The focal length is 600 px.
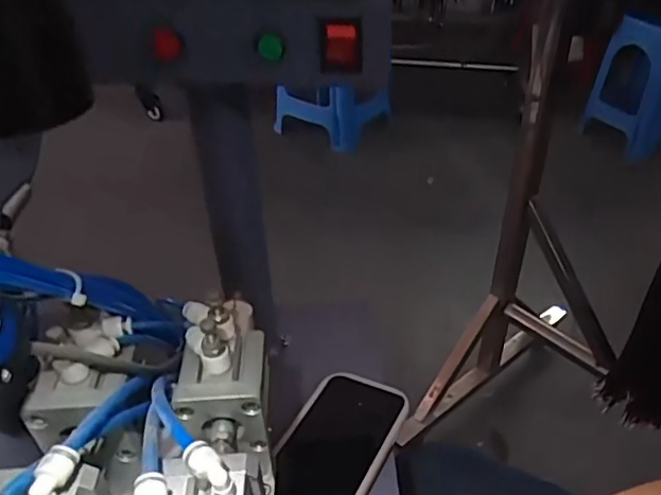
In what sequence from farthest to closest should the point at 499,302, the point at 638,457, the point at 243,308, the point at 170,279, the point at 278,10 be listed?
1. the point at 638,457
2. the point at 499,302
3. the point at 170,279
4. the point at 243,308
5. the point at 278,10

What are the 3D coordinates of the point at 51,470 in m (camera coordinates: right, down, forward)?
(-0.114, 0.095, 0.261)

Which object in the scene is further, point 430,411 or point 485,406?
point 485,406

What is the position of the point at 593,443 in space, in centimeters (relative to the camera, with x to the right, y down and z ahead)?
(61.8, 46.0, 126.9)

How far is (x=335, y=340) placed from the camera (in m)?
1.379

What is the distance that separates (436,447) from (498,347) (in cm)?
74.8

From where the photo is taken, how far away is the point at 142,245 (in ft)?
1.811

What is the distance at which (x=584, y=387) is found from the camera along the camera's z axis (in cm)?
128.7

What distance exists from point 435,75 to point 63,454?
2.399m

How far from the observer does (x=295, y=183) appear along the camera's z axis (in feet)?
6.459

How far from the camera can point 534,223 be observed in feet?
3.226

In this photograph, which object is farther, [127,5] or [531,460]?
[531,460]

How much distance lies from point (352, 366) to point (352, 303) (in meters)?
0.146

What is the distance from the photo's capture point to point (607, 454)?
4.144 feet

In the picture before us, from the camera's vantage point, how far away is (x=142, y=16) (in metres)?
0.371

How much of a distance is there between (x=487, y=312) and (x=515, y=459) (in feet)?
1.405

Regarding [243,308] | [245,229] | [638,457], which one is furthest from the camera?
[638,457]

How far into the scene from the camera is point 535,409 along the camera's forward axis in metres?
1.302

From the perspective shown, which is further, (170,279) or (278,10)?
(170,279)

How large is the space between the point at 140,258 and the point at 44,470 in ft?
1.040

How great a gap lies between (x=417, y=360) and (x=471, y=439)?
22.9 cm

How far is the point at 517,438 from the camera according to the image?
1294 millimetres

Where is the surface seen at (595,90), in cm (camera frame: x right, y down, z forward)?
(90.3, -52.4, 198.8)
